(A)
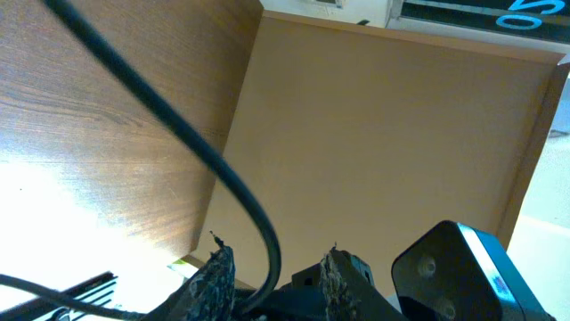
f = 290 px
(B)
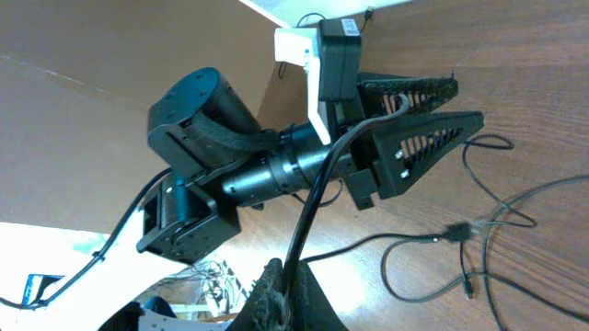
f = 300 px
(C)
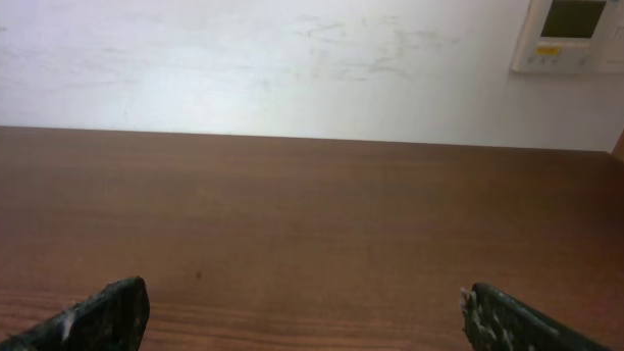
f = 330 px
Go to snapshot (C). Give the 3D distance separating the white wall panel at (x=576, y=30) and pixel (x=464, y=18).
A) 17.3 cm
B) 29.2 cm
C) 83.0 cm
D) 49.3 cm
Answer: A
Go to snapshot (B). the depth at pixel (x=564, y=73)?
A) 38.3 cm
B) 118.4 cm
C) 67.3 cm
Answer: A
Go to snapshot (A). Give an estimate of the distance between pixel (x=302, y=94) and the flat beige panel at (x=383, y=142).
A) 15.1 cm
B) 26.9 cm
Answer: B
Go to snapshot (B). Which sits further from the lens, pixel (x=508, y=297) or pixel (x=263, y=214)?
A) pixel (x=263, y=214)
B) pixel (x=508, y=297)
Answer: A
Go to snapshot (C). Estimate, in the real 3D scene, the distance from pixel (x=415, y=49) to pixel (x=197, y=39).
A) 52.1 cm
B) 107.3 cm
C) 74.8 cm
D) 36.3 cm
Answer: D
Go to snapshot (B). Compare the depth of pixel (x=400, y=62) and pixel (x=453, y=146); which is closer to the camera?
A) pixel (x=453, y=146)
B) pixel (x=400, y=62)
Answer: A
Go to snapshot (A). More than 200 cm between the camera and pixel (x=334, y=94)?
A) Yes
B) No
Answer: B
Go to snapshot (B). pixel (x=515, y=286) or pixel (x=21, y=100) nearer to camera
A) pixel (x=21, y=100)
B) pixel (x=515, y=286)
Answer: B
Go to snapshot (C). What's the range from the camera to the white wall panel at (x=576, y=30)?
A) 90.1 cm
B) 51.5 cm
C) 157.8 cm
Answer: B
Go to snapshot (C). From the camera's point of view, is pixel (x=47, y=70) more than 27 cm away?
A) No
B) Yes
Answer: B
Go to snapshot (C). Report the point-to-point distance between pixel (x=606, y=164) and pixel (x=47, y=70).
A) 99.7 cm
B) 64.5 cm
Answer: A
